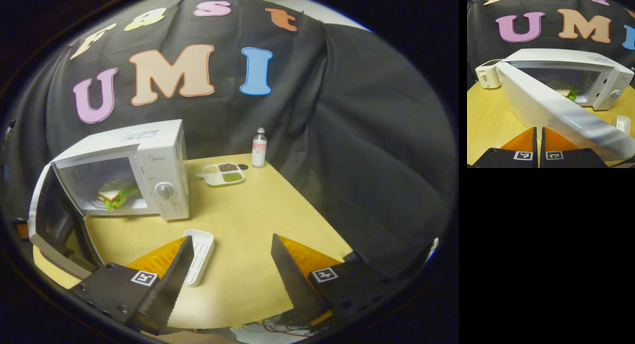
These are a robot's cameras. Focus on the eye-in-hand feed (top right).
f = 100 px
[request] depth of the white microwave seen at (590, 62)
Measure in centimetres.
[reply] approx. 26.6 centimetres
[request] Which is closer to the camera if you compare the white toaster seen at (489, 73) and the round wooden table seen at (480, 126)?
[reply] the round wooden table
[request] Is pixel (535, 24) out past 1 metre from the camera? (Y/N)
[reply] N
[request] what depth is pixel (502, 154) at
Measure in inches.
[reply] approx. 2.3 inches
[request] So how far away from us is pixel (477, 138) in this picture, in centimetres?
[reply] approx. 23.2 centimetres
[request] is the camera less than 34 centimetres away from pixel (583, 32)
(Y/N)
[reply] N
